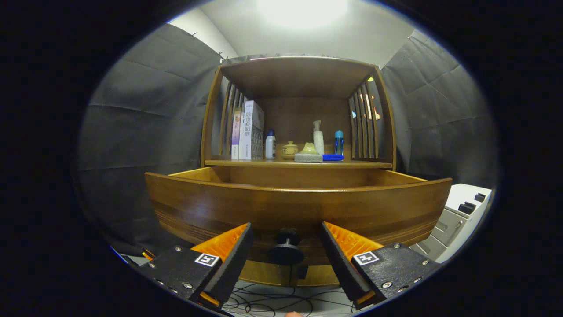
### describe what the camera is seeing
A fisheye view of a two-jawed gripper in front of a wooden unit with an open drawer and a shelf holding bottles, boxes and other small items.

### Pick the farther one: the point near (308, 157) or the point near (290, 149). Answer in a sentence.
Checking the point near (308, 157) against the point near (290, 149), the farther from the camera turns out to be the point near (290, 149).

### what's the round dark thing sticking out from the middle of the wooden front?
It looks like a knob for pulling the drawer.

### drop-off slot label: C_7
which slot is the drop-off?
The drop-off slot is C_7.

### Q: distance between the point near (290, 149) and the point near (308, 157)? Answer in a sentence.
The estimated distance from the point near (308, 157) to the point near (290, 149) is 22.1cm.

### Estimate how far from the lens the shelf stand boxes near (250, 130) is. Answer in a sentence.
From the lens, the shelf stand boxes near (250, 130) are about 48.2cm away.

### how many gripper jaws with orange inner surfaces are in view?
There are two gripper jaws with orange inner surfaces.

